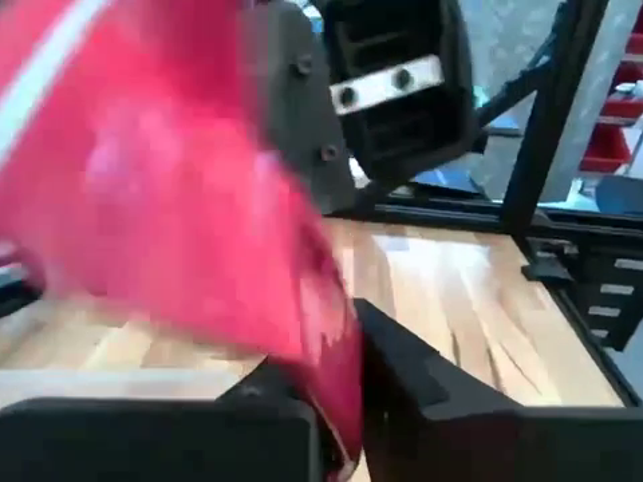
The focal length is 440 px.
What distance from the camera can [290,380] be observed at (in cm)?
6.2

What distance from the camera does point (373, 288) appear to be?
517 mm

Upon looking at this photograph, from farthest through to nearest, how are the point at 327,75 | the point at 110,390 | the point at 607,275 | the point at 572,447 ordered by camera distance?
the point at 607,275 > the point at 110,390 > the point at 327,75 > the point at 572,447

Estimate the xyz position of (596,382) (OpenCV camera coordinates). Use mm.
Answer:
(253, 130, 405)

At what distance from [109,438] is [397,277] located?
0.519m

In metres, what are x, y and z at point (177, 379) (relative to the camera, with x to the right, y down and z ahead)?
(-0.128, 0.123, 0.376)

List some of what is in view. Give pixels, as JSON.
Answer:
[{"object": "packet", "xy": [139, 201]}]

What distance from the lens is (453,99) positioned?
0.515 feet

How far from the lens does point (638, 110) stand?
102.72 inches

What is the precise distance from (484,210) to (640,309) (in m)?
0.278

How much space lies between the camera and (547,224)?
0.650 m

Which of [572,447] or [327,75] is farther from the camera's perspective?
[327,75]

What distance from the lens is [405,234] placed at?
2.109 feet

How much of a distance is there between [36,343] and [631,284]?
0.775 meters

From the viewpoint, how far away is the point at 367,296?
50.3 centimetres

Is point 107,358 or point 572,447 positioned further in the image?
point 107,358

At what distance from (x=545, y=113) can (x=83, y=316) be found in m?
0.606

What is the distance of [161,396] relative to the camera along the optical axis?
35.9 cm
